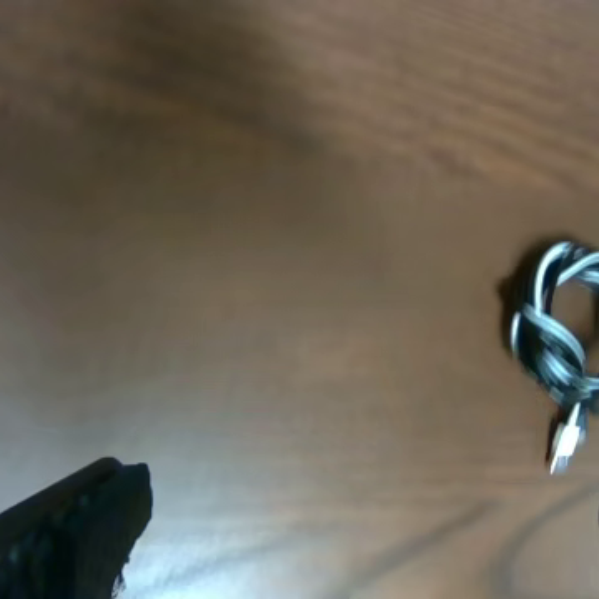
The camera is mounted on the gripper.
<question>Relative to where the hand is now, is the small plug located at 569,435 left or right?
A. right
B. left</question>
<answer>A</answer>
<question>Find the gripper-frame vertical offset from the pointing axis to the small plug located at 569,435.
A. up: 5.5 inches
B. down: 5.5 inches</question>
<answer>B</answer>
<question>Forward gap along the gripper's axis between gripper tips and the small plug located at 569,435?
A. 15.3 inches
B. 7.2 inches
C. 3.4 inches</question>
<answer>B</answer>
